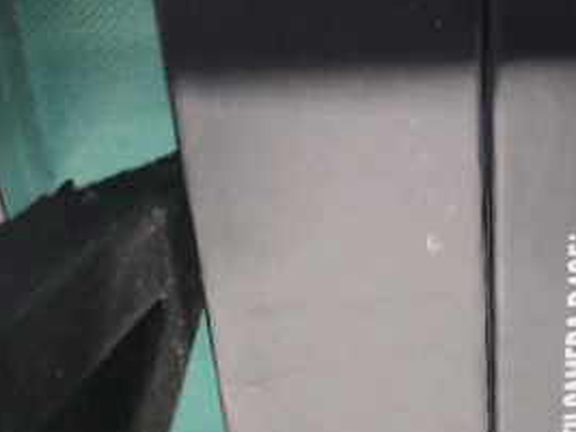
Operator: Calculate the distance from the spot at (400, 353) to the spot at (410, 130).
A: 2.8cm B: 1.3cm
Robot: A: 2.8cm
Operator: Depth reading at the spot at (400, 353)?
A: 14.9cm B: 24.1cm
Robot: A: 14.9cm
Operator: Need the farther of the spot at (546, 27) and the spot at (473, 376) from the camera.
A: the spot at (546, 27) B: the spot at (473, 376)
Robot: B: the spot at (473, 376)
